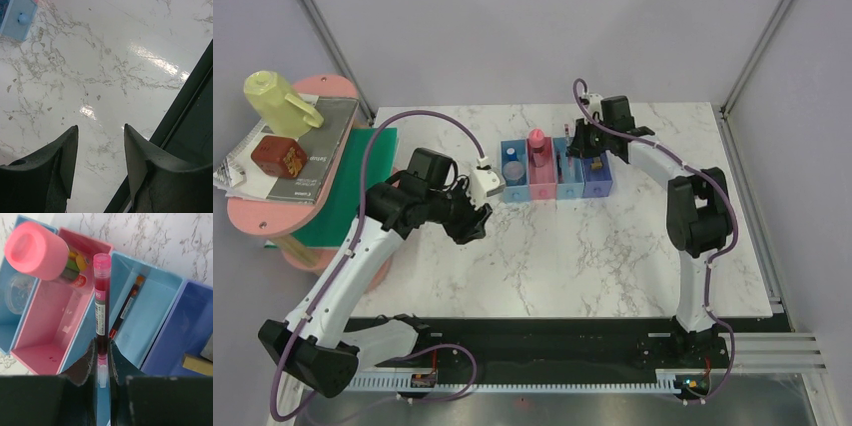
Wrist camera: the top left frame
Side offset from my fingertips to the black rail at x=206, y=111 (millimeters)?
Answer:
219 right
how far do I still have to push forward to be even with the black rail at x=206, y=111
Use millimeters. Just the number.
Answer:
141
